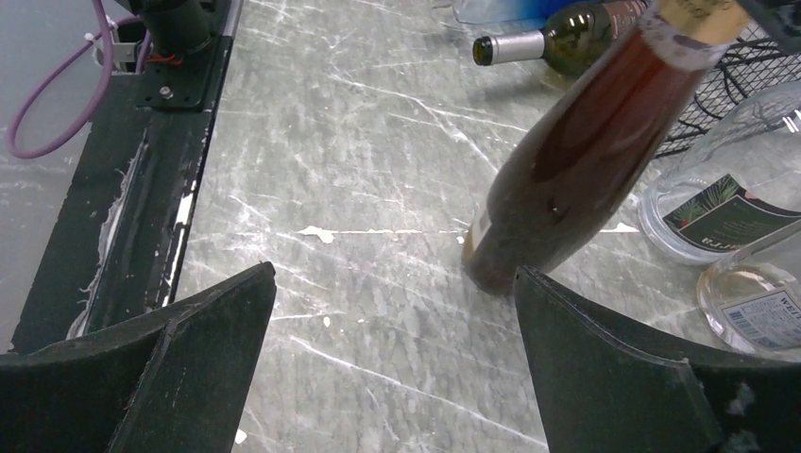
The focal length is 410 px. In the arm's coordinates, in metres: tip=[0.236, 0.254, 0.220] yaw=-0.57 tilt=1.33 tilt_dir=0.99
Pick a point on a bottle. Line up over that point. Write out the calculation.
Bottle: at (571, 170)
Spot straight below the gripper: (391, 360)
Offset right in the image ≈ 0.089 m
Offset up in the image ≈ 0.067 m
Image right, in the arm's axes = (cos(yaw), sin(yaw)) = (cos(-0.57), sin(-0.57)) = (0.842, -0.540)
Image up, in the arm's axes = (-sin(yaw), cos(yaw)) = (0.540, 0.842)
Move = offset right · image right + offset up · image up = 0.089 · (0.842, -0.540) + 0.067 · (0.540, 0.842) = (0.111, 0.008) m
Goal = tip + move = (0.236, 0.254) + (0.111, 0.008) = (0.347, 0.262) m
Distance to move = √(0.111² + 0.008²) = 0.111 m
Lined up already (within 0.02 m)? 0.111 ≥ 0.02, so no
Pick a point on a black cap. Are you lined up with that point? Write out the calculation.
Black cap: at (482, 46)
Spot straight below the gripper: (391, 360)
Offset right in the image ≈ 0.085 m
Offset up in the image ≈ 0.295 m
Image right, in the arm's axes = (cos(yaw), sin(yaw)) = (cos(-0.57), sin(-0.57)) = (0.842, -0.540)
Image up, in the arm's axes = (-sin(yaw), cos(yaw)) = (0.540, 0.842)
Move = offset right · image right + offset up · image up = 0.085 · (0.842, -0.540) + 0.295 · (0.540, 0.842) = (0.231, 0.202) m
Goal = tip + move = (0.236, 0.254) + (0.231, 0.202) = (0.467, 0.456) m
Distance to move = √(0.231² + 0.202²) = 0.307 m
Lined up (within 0.02 m)? 0.307 ≥ 0.02, so no
